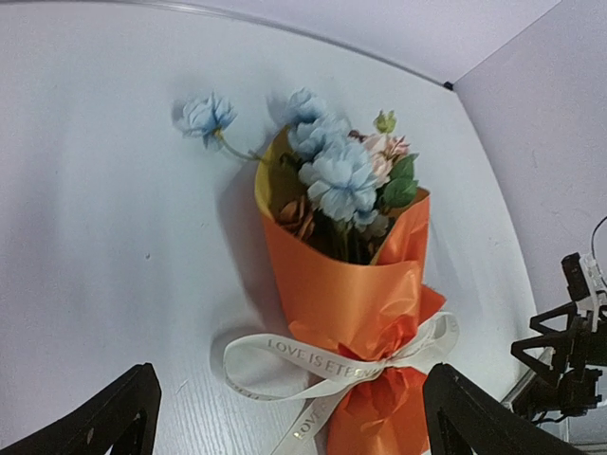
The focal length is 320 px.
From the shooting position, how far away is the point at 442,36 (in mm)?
604

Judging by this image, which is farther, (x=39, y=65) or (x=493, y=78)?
(x=493, y=78)

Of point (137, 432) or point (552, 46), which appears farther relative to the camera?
point (552, 46)

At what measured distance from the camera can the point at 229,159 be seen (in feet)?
1.130

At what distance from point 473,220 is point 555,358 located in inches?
13.41

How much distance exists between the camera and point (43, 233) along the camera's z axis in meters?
0.224

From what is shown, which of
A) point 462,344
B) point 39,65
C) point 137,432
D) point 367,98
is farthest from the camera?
point 367,98

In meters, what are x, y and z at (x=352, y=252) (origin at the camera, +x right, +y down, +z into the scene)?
(0.055, 0.030, 0.309)

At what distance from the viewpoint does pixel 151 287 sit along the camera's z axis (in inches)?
10.21

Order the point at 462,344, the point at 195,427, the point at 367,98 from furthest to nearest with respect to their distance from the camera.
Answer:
the point at 367,98 > the point at 462,344 > the point at 195,427

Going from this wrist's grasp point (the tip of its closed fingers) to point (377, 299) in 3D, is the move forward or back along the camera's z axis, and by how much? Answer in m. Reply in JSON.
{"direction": "forward", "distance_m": 0.147}

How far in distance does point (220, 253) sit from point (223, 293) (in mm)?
39

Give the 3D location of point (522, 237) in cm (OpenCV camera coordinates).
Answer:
(55.7, 3.9, 66.0)

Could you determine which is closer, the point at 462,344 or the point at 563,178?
the point at 462,344

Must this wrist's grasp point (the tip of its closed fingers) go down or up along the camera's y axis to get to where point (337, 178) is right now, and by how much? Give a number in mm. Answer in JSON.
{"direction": "up", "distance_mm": 89}

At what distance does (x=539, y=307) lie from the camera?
0.613m

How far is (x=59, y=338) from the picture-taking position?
0.669 ft

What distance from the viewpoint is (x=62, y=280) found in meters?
0.221

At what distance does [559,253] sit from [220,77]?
30.76 inches

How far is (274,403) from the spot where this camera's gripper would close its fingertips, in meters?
0.216

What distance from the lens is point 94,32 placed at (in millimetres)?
312

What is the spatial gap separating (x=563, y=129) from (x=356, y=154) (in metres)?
0.645

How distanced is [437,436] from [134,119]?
14.12 inches

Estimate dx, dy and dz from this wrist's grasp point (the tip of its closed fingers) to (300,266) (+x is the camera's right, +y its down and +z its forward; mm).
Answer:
(3, -19, 141)

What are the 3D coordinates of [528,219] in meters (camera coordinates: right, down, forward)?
(0.567, -0.005, 0.645)

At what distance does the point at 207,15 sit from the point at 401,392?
0.553 meters

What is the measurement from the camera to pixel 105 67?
0.306 metres
